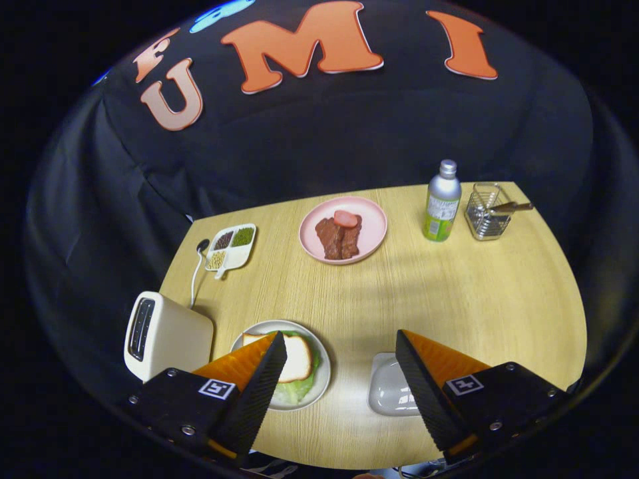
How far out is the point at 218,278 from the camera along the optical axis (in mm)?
511

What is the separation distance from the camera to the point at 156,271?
0.889 meters

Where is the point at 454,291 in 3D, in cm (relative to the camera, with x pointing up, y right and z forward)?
(-11.0, 25.2, 34.2)

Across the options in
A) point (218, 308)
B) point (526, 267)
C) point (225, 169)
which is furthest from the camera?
point (225, 169)

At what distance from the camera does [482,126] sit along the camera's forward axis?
39.5cm

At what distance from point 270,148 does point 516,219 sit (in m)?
0.764

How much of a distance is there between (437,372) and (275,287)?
432mm

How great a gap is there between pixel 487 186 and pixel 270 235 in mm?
588

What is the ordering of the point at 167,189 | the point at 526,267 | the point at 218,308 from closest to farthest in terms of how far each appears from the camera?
the point at 526,267, the point at 218,308, the point at 167,189

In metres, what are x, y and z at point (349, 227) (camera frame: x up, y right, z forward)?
(0.031, 0.067, 0.496)

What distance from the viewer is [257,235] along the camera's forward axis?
0.629 metres

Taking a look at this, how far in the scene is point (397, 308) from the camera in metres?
0.359

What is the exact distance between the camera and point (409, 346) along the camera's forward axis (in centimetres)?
10.8

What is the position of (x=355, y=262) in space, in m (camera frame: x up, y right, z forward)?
(-0.057, 0.076, 0.463)

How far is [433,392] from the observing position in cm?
5.9

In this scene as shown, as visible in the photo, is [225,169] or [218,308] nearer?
[218,308]

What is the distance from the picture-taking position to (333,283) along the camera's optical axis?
0.439 m

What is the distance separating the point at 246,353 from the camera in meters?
0.110

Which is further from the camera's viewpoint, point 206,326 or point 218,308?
point 218,308

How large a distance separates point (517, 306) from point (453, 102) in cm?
57.2

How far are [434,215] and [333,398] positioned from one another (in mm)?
420

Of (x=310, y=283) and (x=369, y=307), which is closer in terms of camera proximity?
(x=369, y=307)

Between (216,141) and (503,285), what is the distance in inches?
36.99
